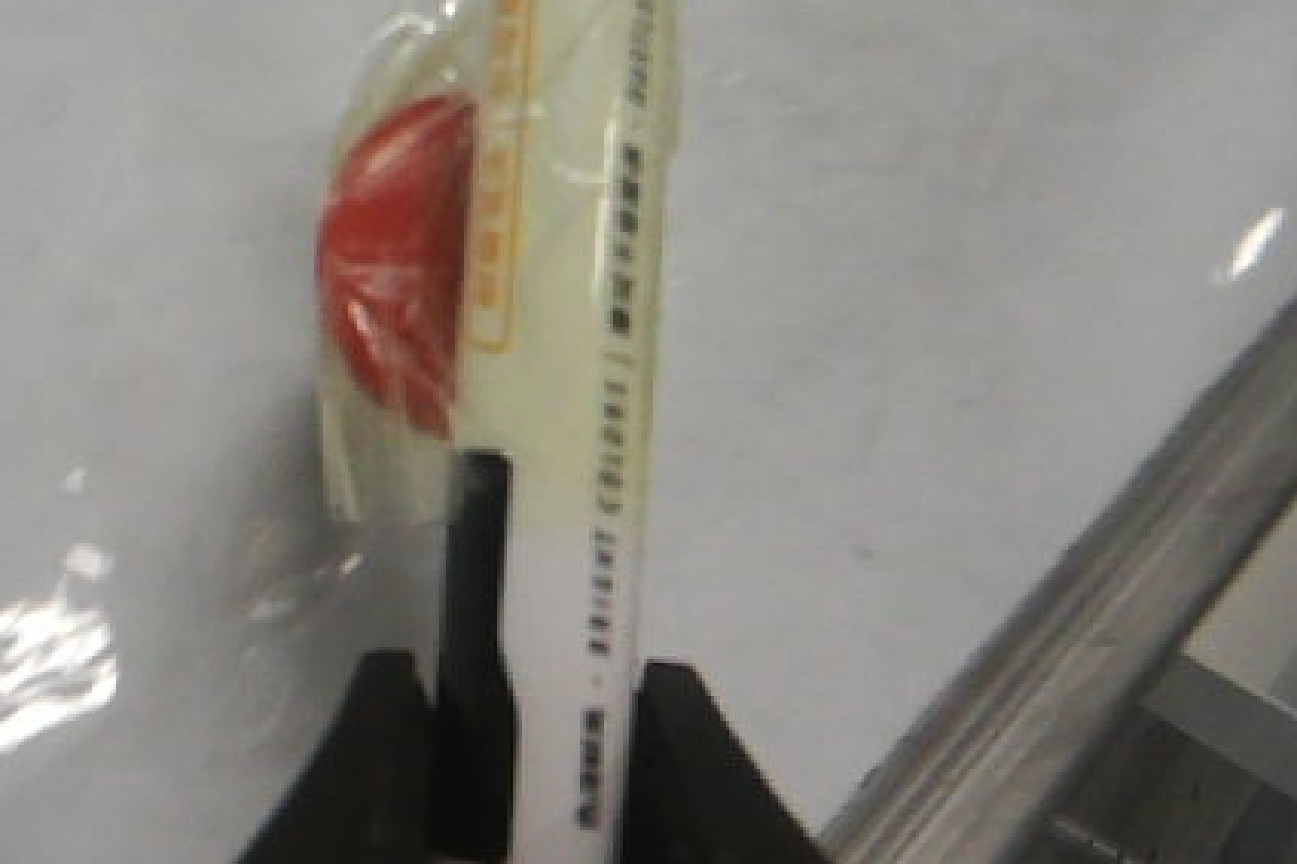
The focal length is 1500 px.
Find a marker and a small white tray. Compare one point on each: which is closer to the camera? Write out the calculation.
Marker: pixel (578, 282), depth ≈ 10.7 cm
Small white tray: pixel (1295, 590), depth ≈ 41.8 cm
Depths: 10.7 < 41.8
Answer: marker
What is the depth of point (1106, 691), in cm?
20.2
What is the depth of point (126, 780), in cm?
14.2
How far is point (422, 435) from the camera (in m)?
0.116
